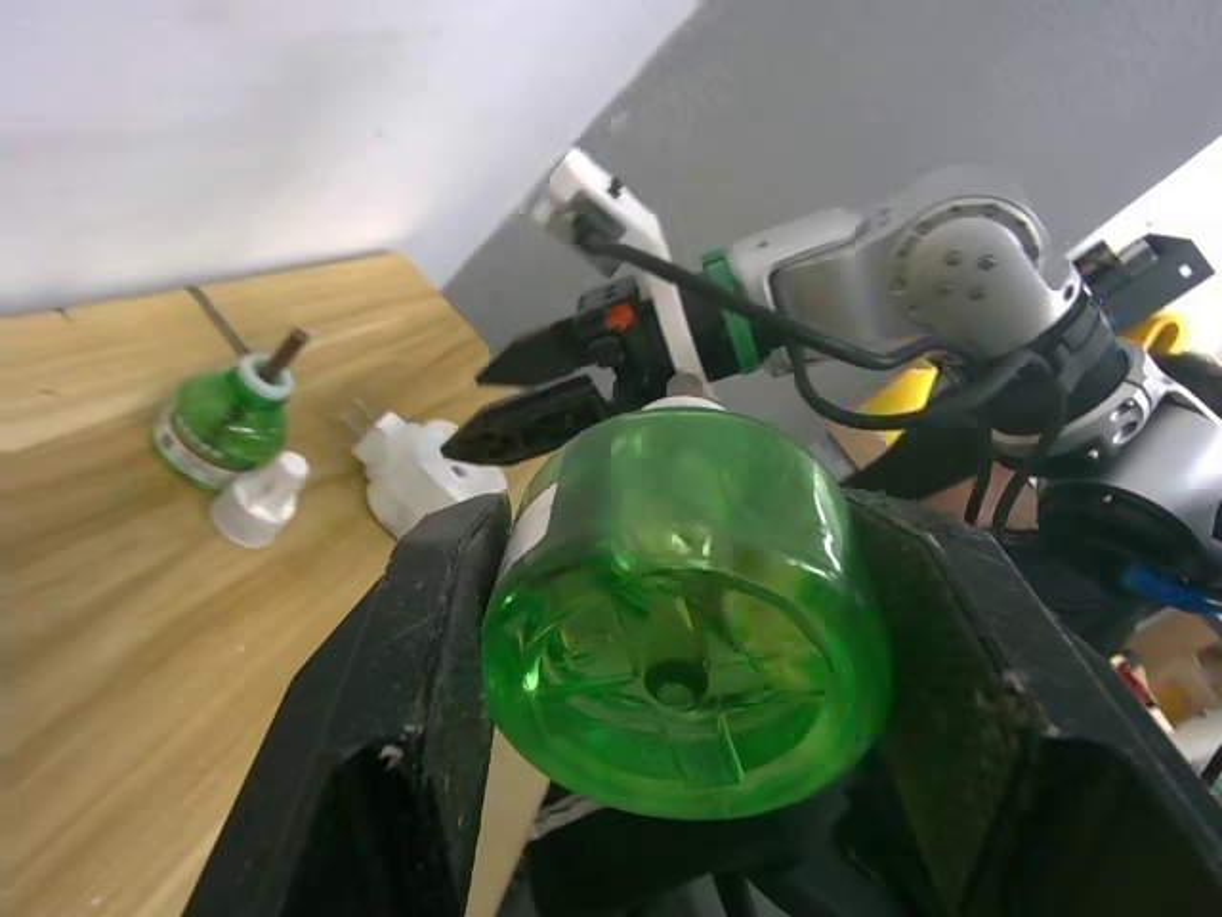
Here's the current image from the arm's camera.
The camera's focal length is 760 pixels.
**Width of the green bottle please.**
About 39 mm.

